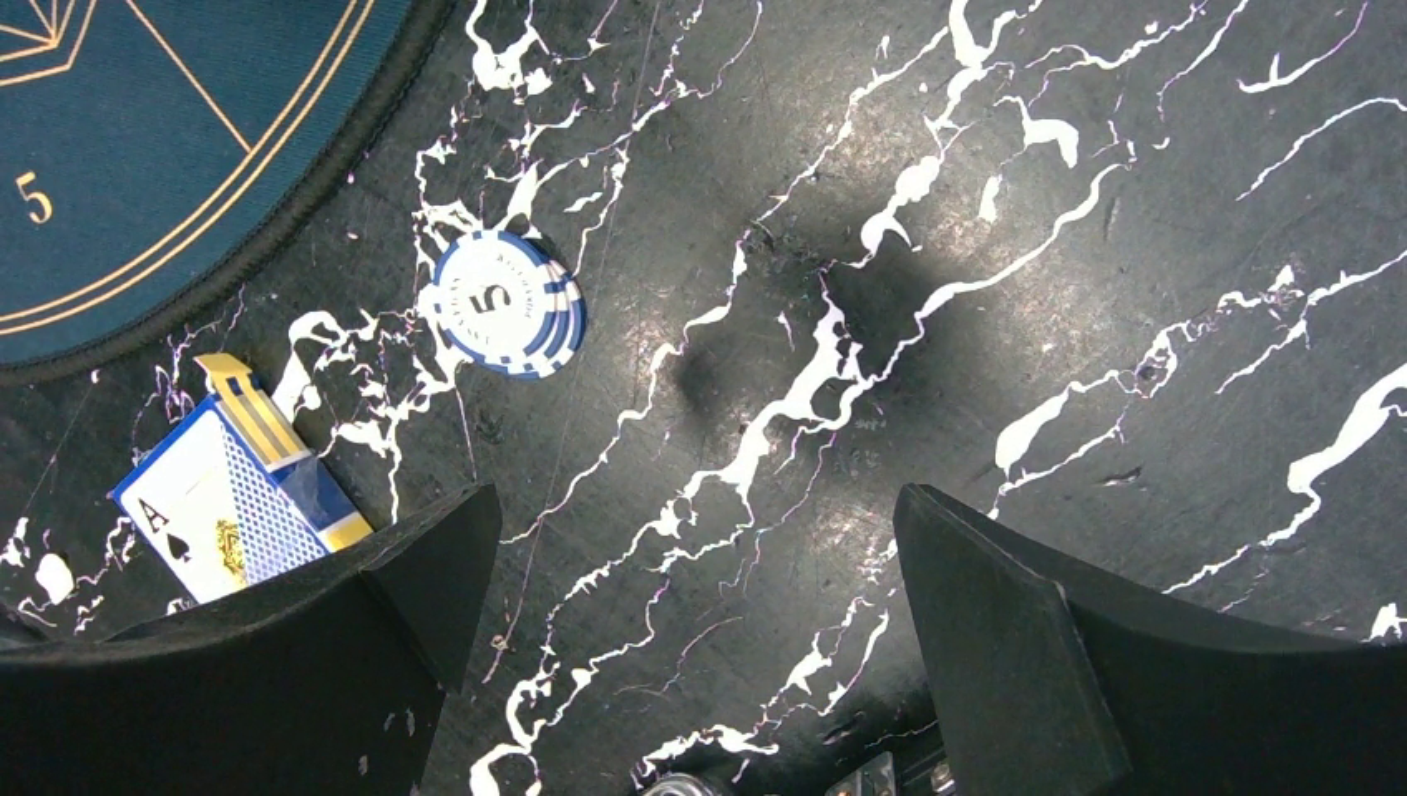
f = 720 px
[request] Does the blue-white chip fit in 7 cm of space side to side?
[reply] yes
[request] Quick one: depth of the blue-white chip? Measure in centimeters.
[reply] approx. 21.3 cm
